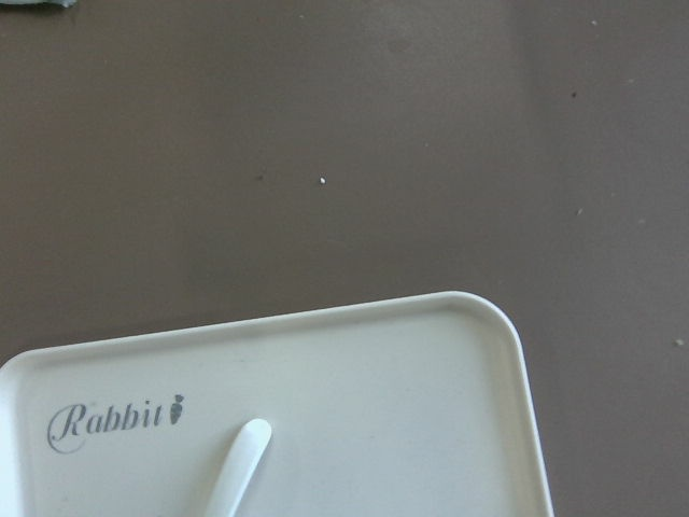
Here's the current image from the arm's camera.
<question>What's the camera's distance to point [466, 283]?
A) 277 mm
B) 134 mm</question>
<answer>A</answer>
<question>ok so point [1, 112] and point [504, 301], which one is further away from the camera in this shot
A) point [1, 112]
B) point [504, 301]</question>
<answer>A</answer>
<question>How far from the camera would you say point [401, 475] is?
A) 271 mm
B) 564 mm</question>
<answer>A</answer>
